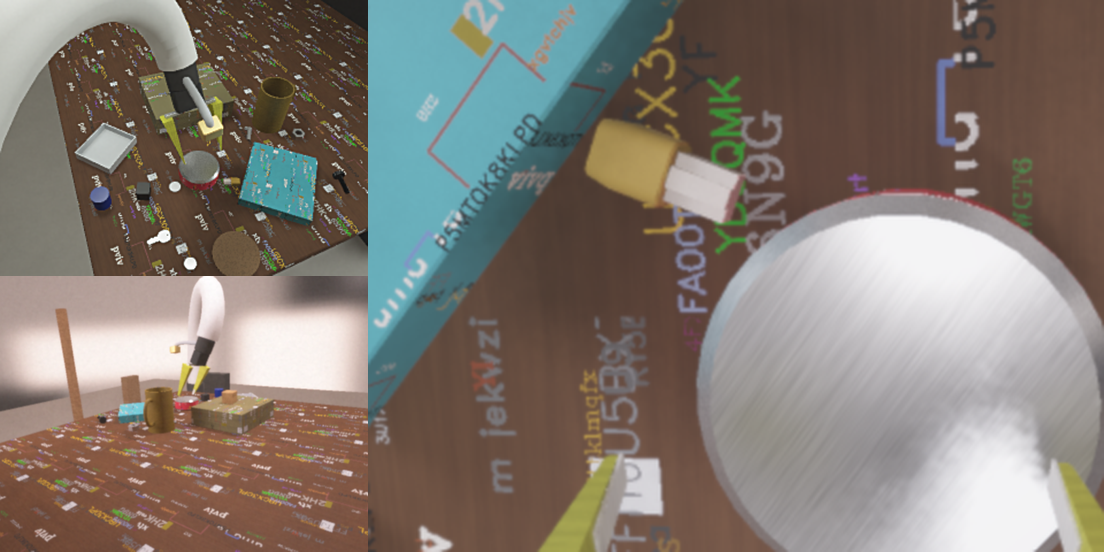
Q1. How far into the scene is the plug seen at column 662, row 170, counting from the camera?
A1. 18.6 centimetres

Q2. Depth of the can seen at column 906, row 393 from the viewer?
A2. 15.7 centimetres

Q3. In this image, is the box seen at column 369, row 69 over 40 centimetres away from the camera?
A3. no

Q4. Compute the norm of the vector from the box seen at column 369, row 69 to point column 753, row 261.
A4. 9.6 centimetres

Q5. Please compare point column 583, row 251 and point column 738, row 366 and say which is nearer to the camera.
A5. point column 738, row 366

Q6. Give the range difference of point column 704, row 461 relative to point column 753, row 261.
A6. 4.4 centimetres

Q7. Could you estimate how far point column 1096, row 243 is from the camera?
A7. 17.6 centimetres

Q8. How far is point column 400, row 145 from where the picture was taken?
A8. 18.9 centimetres

